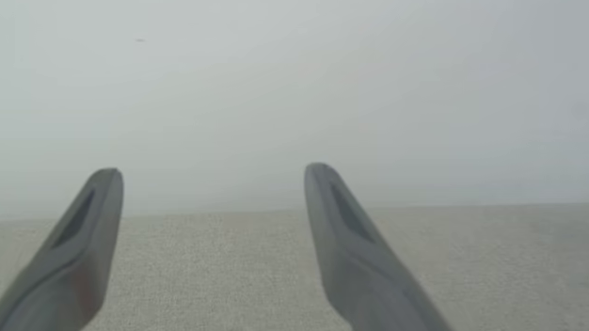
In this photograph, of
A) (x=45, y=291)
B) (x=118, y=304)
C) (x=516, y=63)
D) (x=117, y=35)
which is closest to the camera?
(x=45, y=291)

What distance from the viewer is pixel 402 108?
0.692m

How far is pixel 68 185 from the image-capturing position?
63.6 cm

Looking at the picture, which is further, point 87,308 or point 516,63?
point 516,63

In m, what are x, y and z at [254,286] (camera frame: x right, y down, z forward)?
(-0.033, 0.099, 0.386)

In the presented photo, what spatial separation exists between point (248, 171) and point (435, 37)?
32.1 centimetres

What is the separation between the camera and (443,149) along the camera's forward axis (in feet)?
2.413

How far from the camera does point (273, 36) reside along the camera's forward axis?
1.993ft

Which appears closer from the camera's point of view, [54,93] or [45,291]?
[45,291]

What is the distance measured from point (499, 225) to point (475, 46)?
0.284 metres

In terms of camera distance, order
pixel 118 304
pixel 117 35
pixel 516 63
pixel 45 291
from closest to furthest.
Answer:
pixel 45 291 → pixel 118 304 → pixel 117 35 → pixel 516 63

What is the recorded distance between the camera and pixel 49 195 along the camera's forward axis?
0.640 meters

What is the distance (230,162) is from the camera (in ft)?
2.193

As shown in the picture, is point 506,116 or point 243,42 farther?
point 506,116

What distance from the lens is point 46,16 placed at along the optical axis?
21.10 inches

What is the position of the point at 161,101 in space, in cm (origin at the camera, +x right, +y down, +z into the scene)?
(-18.0, -8.9, 61.2)

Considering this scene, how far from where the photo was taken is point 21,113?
581mm

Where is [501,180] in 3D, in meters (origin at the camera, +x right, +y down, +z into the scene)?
(0.331, 0.021, 0.787)

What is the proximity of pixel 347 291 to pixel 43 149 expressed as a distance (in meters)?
0.640

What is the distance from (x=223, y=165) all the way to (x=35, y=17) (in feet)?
1.036

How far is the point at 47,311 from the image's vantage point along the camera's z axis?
0.067 m

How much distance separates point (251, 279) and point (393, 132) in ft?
1.279

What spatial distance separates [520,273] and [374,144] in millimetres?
313
